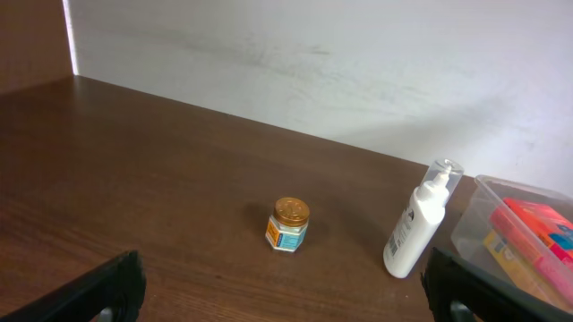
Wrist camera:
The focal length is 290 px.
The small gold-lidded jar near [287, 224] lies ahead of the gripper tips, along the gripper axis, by 17.9 centimetres.
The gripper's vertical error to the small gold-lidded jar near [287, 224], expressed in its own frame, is 12.5 centimetres down.
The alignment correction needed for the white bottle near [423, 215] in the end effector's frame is 13.5 centimetres right and 10.3 centimetres down.
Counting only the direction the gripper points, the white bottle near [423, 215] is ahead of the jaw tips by 16.7 centimetres.
